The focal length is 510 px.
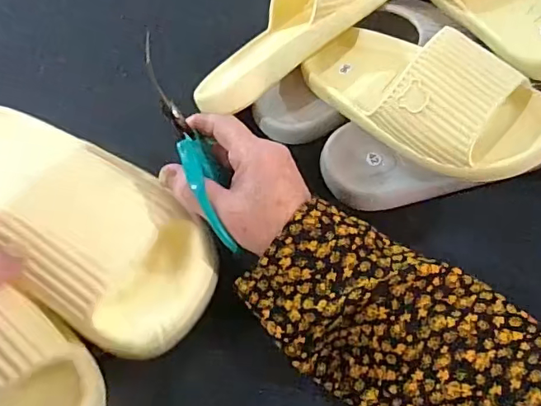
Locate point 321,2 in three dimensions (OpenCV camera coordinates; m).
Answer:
(0.045, -0.178, 0.436)

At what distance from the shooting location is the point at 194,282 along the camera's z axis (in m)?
0.362

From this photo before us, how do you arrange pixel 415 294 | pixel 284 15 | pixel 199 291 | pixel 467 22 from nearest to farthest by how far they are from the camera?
pixel 415 294 < pixel 199 291 < pixel 467 22 < pixel 284 15

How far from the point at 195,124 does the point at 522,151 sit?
23.7cm

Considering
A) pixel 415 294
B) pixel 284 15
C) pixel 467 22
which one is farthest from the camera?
pixel 284 15

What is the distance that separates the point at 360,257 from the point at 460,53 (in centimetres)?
17.1

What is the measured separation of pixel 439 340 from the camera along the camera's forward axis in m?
0.306

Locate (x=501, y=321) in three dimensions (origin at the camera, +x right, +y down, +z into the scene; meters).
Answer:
(0.146, 0.075, 0.308)

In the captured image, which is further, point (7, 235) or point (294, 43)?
point (294, 43)

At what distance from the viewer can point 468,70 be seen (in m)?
0.352

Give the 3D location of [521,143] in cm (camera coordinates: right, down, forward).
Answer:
(18.7, -4.4, 35.0)

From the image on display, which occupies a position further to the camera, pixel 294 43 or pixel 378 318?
pixel 294 43

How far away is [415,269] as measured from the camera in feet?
1.054

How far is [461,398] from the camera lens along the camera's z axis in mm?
294

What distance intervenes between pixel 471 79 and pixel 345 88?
0.118 metres

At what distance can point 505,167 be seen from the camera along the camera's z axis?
13.39 inches

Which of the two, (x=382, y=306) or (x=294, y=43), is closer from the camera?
(x=382, y=306)

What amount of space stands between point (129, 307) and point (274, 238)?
0.363 ft

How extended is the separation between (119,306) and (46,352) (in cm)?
5.0

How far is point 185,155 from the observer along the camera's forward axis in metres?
0.349

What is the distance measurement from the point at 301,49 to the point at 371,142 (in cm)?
10.5

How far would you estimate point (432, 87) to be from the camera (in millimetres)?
354

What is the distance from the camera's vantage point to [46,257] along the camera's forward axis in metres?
0.349
